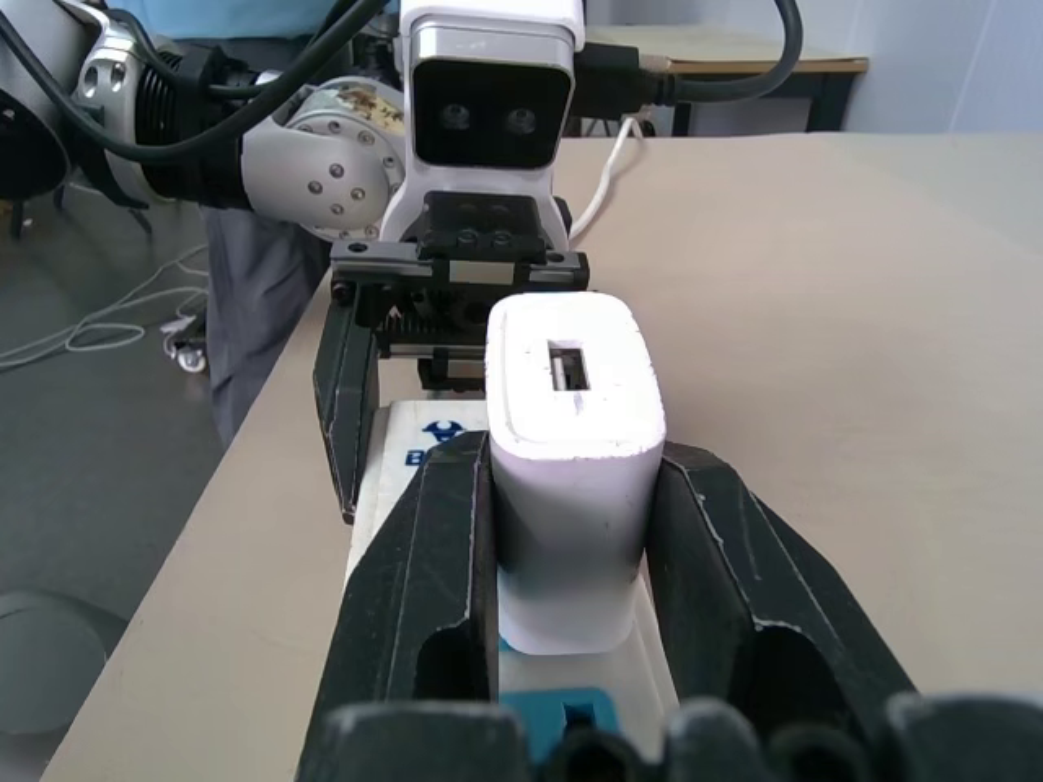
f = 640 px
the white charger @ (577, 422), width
Maybe 21 mm.
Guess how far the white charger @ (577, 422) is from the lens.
82 mm.
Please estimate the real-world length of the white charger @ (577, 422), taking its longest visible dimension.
Around 59 mm long.
